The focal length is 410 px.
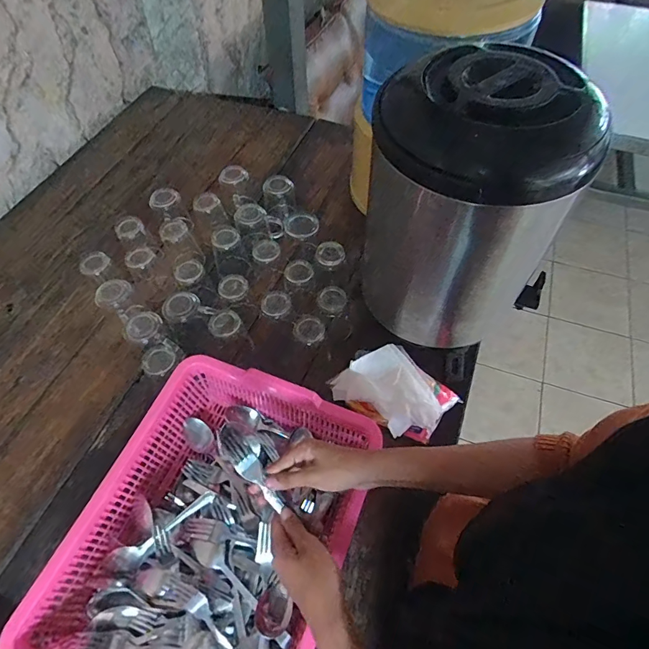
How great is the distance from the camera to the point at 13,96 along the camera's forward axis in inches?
35.60

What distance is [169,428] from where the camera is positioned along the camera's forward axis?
611 millimetres

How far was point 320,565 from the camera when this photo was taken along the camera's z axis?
0.38m

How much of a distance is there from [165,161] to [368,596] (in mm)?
1029

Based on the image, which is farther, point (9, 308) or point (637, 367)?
point (637, 367)

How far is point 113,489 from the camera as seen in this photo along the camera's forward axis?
21.77 inches

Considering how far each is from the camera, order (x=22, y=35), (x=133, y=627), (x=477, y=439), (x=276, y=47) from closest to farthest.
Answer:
(x=133, y=627) < (x=22, y=35) < (x=276, y=47) < (x=477, y=439)

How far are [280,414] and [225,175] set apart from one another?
1.764 ft

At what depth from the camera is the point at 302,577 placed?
374 mm

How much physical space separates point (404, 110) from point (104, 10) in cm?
104.1

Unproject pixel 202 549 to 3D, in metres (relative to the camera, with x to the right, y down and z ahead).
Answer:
(-0.152, 0.281, 0.510)

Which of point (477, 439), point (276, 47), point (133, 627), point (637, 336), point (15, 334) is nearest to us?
point (133, 627)

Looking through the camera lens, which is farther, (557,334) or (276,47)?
(557,334)

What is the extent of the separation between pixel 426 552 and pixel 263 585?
0.20m

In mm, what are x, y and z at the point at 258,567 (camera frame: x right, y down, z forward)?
(-78, 291, 489)

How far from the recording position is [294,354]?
751 mm

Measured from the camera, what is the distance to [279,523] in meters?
0.43

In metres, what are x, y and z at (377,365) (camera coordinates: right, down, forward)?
(0.079, 0.063, 0.618)

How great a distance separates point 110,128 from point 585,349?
1.67m

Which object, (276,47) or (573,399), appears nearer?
(276,47)

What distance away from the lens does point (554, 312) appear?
156.3 centimetres

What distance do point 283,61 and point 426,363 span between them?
2.964ft

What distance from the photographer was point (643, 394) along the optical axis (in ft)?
4.49
